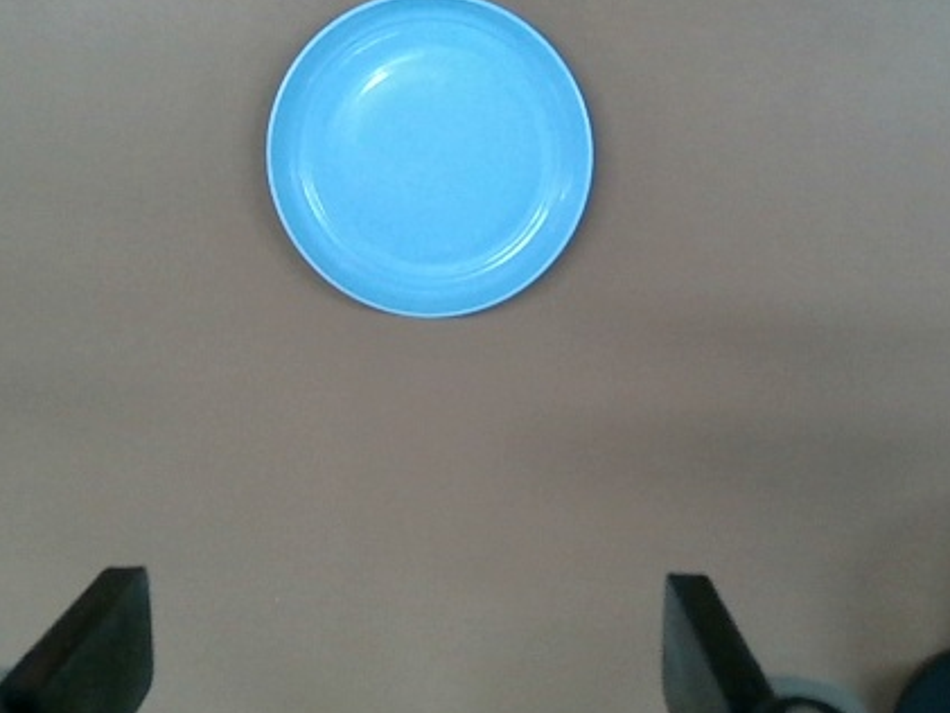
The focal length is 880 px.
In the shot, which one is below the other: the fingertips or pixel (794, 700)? pixel (794, 700)
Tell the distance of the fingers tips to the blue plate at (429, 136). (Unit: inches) 16.2
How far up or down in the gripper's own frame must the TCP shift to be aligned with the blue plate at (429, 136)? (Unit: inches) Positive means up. 4.0
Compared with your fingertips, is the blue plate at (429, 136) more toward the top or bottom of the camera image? top
